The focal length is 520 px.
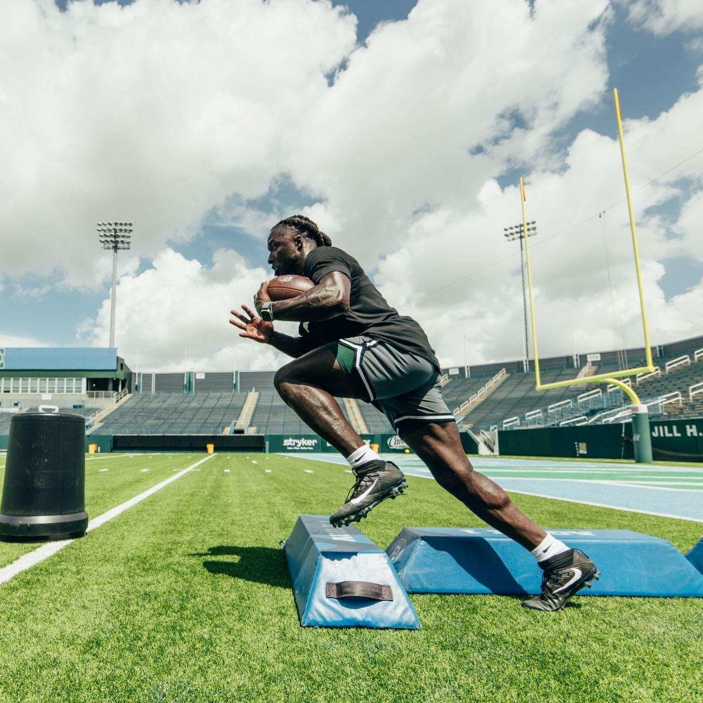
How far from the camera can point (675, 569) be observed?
2.67 m

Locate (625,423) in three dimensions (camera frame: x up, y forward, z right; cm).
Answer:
(-279, 2017, 1064)

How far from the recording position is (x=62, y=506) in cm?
386

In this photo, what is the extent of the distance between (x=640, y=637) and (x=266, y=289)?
2253 mm

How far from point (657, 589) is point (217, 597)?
2.20 meters

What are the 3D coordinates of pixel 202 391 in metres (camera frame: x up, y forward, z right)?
(-4.25, 55.81, -16.03)

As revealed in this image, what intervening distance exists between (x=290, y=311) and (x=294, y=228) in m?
0.69

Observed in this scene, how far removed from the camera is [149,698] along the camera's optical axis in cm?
148

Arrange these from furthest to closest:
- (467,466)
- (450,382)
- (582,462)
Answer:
(450,382) > (582,462) > (467,466)

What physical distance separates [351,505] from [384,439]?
34921 mm

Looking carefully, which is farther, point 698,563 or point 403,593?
point 698,563

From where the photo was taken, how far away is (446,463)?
8.61ft

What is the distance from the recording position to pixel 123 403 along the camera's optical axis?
1996 inches

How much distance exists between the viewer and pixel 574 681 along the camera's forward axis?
5.42 ft

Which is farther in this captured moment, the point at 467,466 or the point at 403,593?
the point at 467,466

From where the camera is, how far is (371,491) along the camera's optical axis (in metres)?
2.35

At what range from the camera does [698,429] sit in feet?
56.9

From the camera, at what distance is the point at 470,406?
4466 centimetres

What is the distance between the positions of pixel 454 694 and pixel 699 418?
19.6 m

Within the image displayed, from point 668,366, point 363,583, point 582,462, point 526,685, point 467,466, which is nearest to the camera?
point 526,685

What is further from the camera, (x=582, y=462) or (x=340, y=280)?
(x=582, y=462)

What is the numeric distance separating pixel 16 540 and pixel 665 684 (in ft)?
13.2

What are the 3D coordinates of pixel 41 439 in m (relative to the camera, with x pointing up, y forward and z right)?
(-0.66, 3.92, -2.34)
